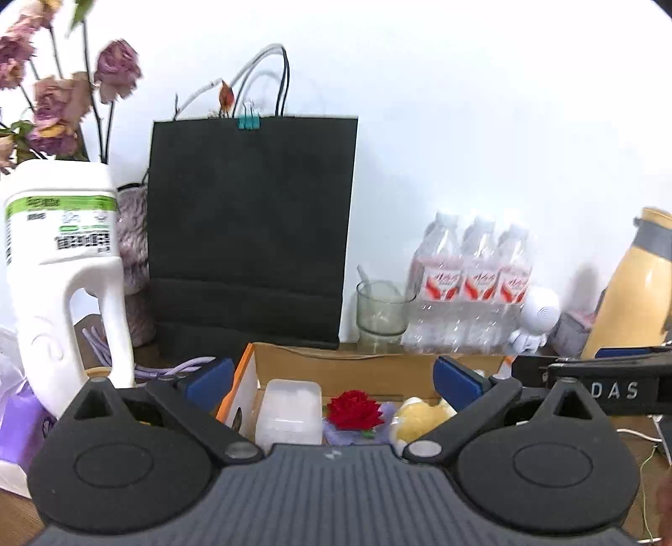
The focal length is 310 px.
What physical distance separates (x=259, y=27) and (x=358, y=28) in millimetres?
143

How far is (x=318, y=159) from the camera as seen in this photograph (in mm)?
310

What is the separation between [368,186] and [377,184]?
0.040 feet

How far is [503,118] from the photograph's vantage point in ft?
1.240

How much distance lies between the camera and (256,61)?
13.91 inches

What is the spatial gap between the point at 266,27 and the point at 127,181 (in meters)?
0.321

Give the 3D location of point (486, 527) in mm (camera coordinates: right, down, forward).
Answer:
(25, 40, 35)

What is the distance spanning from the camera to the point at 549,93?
35.2 cm

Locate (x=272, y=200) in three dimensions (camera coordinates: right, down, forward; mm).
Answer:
(-66, -86, 327)

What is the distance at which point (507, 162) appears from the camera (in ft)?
1.323

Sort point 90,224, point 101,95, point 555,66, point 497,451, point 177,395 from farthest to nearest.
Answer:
point 555,66
point 101,95
point 90,224
point 177,395
point 497,451

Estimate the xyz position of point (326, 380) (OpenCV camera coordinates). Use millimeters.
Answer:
(-8, 119, 360)

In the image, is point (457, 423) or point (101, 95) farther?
point (101, 95)

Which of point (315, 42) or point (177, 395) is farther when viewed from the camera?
point (315, 42)

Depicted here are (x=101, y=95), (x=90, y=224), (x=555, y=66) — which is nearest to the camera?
(x=90, y=224)

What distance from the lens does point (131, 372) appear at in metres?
0.237

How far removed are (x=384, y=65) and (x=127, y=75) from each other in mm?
329

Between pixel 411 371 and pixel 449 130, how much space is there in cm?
33.3

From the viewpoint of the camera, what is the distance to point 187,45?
33.6cm

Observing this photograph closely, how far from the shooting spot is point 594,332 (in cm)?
36.8

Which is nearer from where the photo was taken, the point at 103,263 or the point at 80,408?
the point at 80,408

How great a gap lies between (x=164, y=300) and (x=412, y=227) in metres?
0.360

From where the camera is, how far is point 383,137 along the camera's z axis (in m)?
0.399
